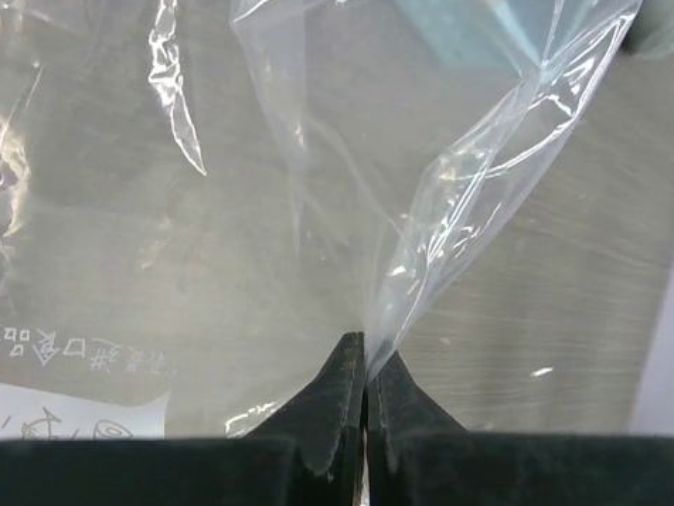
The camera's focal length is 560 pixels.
At what distance from the camera does pixel (323, 72) appear? In centimeters, please.
about 32.3 cm
At what distance from the camera does pixel (57, 24) appear? In centimeters, please.
about 23.9 cm
At what distance from the camera does pixel (543, 305) appear? In centimeters, please.
about 52.2 cm
